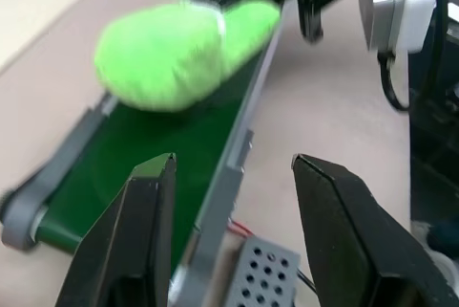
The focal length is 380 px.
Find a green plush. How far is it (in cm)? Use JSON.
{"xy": [164, 55], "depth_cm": 18.3}
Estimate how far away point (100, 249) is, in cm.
6.7
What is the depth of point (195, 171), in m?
0.236
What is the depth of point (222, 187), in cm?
23.1
